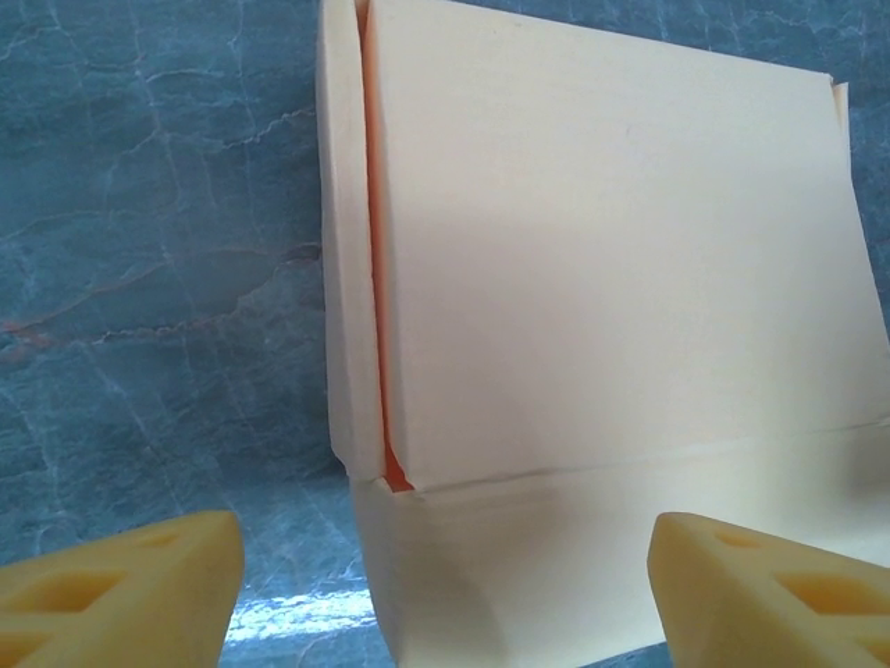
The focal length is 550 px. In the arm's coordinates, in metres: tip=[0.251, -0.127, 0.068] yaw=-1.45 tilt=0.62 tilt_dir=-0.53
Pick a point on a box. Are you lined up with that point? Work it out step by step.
Box: pixel (597, 249)
Spot straight below the gripper: (433, 528)
Offset right in the image: about 0.042 m
Offset up in the image: about 0.053 m
Image right, in the arm's axes = (cos(yaw), sin(yaw)) = (cos(-1.45), sin(-1.45)) = (0.121, -0.993)
Image up, in the arm's axes = (-sin(yaw), cos(yaw)) = (0.993, 0.121)
Move = offset right * image right + offset up * image up = 0.042 * (0.121, -0.993) + 0.053 * (0.993, 0.121) = (0.058, -0.035) m
Target = tip + move = (0.251, -0.127) + (0.058, -0.035) = (0.309, -0.162) m
Distance to move = sqrt(0.058^2 + (-0.035)^2) = 0.068 m
Lined up (within 0.02 m)? 0.068 >= 0.02, so no
